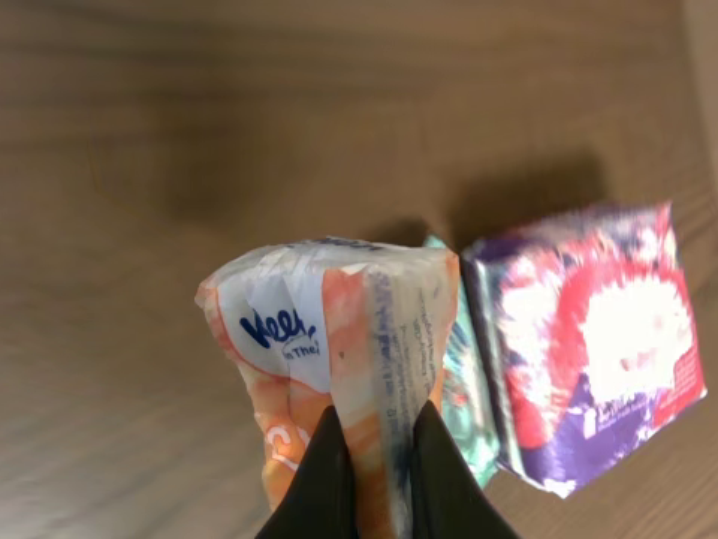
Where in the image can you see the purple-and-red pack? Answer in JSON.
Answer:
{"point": [591, 345]}
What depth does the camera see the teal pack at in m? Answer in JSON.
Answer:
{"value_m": 0.208}
